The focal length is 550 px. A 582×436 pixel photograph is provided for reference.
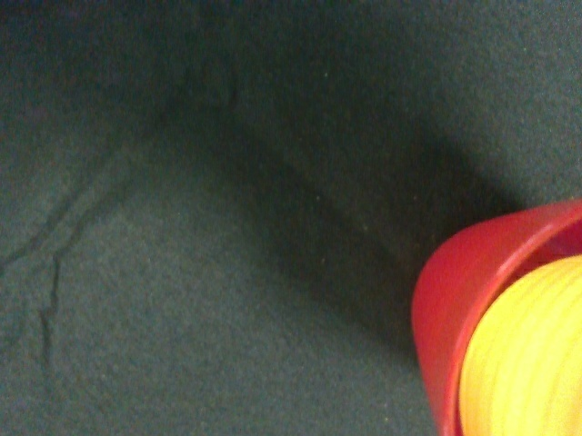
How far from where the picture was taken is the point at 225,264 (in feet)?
0.57

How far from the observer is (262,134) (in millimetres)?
174

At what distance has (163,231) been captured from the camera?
175 millimetres

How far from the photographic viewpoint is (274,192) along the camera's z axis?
6.86 inches

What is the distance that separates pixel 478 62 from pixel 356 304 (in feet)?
0.28

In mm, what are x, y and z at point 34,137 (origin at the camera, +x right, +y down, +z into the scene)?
(-82, -26, 177)

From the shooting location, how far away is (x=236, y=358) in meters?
0.17

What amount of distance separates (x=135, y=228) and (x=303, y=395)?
0.245 feet

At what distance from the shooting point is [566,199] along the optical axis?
0.17m

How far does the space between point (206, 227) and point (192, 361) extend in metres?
0.04

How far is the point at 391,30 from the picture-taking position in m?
0.17

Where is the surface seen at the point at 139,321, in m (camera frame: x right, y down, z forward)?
(-0.048, 0.032, 0.176)

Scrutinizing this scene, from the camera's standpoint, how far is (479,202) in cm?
17.2

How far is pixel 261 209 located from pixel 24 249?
0.08 m

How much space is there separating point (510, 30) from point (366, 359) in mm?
111

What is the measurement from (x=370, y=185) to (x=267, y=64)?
0.05 metres

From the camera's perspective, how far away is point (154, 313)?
0.17 m

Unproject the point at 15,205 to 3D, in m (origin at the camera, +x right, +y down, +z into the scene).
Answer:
(-0.088, -0.004, 0.177)
